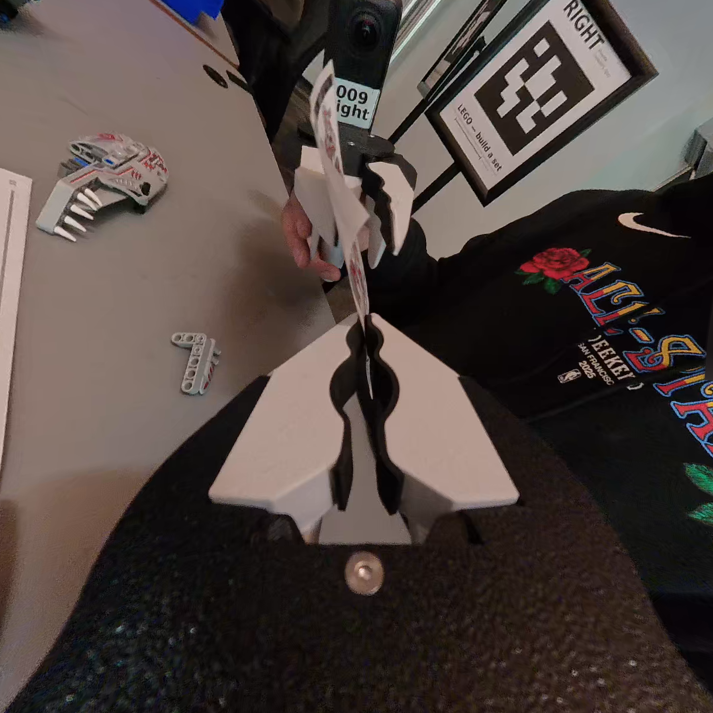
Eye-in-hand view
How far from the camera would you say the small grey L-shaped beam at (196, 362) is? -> Its depth is about 21.6 cm.
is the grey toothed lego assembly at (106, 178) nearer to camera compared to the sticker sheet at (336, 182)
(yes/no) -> no
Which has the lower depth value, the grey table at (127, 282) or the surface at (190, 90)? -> Closer: the grey table at (127, 282)
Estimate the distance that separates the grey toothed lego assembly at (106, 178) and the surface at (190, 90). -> Estimated: 26.6 cm.
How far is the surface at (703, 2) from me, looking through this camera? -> Somewhere near 175.6 cm.
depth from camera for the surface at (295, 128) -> 270.6 cm from the camera.
